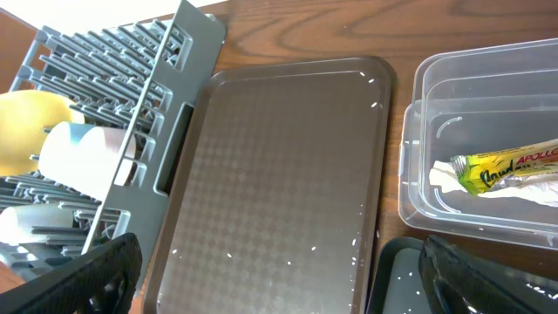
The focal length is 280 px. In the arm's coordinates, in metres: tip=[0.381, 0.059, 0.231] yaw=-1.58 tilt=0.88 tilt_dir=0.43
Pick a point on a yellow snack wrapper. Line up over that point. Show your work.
Yellow snack wrapper: pixel (511, 164)
Going straight down, the gripper lands at: (379, 257)
Offset right in the picture ≈ 0.119 m
Offset up in the picture ≈ 0.075 m
Picture right, in the arm's axes = (cos(yaw), sin(yaw)) = (cos(-1.58), sin(-1.58)) = (-0.009, -1.000)
Picture up, in the arm's axes = (-sin(yaw), cos(yaw)) = (1.000, -0.009)
Move = offset right × picture right + offset up × picture up = 0.119 × (-0.009, -1.000) + 0.075 × (1.000, -0.009) = (0.074, -0.120) m
Goal = tip + move = (0.381, 0.059) + (0.074, -0.120) = (0.455, -0.061) m
Length of the move = √(0.074² + (-0.120)²) = 0.141 m
Lined up before the move (within 0.02 m)? 0.141 ≥ 0.02, so no
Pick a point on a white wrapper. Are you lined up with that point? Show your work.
White wrapper: pixel (514, 189)
Going straight down, the gripper lands at: (379, 257)
Offset right in the picture ≈ 0.119 m
Offset up in the picture ≈ 0.055 m
Picture right, in the arm's axes = (cos(yaw), sin(yaw)) = (cos(-1.58), sin(-1.58)) = (-0.009, -1.000)
Picture up, in the arm's axes = (-sin(yaw), cos(yaw)) = (1.000, -0.009)
Move = offset right × picture right + offset up × picture up = 0.119 × (-0.009, -1.000) + 0.055 × (1.000, -0.009) = (0.054, -0.119) m
Goal = tip + move = (0.381, 0.059) + (0.054, -0.119) = (0.435, -0.060) m
Length of the move = √(0.054² + (-0.119)²) = 0.131 m
Lined up (within 0.02 m)? 0.131 ≥ 0.02, so no
